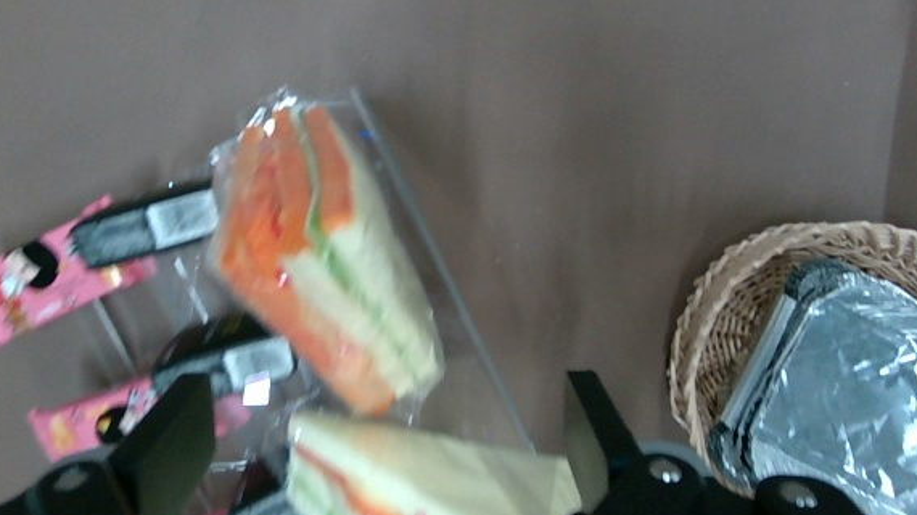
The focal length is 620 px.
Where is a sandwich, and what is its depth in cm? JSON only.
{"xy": [324, 261], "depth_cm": 19.9}
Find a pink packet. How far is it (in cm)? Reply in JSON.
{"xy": [8, 271], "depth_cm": 37.1}
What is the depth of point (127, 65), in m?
0.433
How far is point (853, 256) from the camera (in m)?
0.404
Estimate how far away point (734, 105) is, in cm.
45.8
